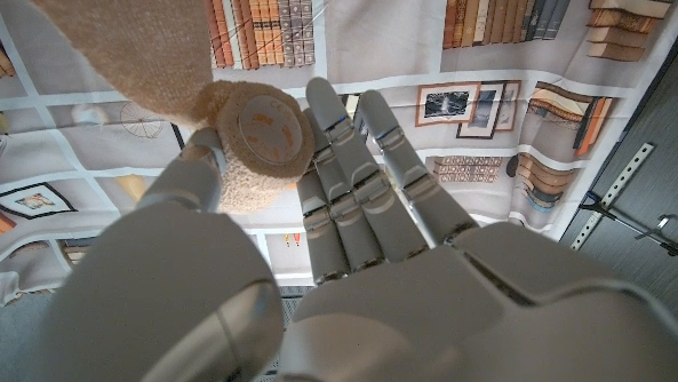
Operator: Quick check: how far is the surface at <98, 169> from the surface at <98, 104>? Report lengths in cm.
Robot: As the crow flies, the surface at <98, 169> to the surface at <98, 104> is 13.3 cm.
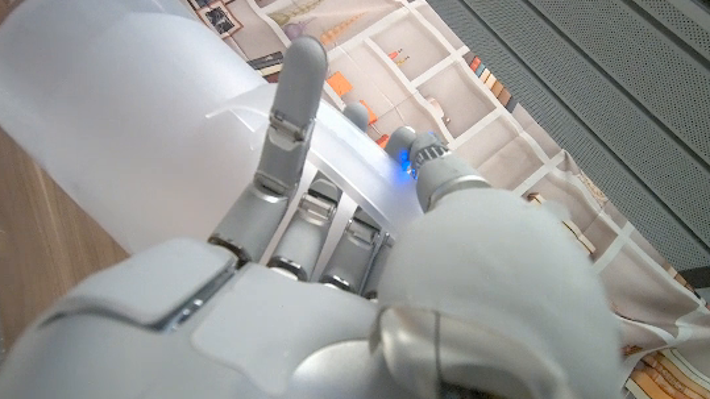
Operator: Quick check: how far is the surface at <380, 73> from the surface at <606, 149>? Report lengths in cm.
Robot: As the crow flies, the surface at <380, 73> to the surface at <606, 149> is 114.5 cm.
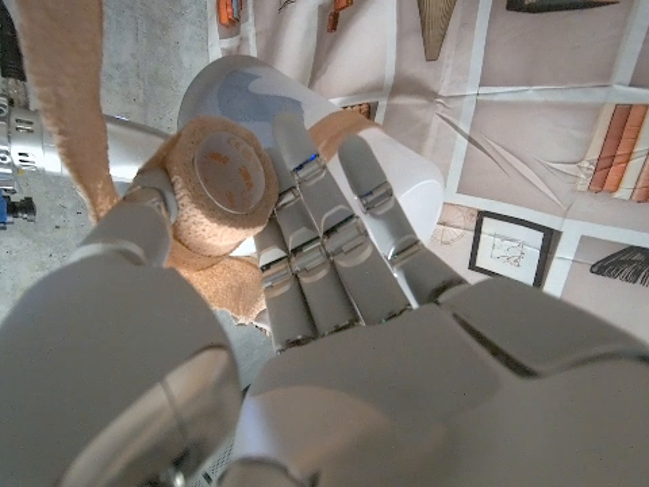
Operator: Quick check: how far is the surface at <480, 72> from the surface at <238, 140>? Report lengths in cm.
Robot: As the crow flies, the surface at <480, 72> to the surface at <238, 140> is 51.8 cm.
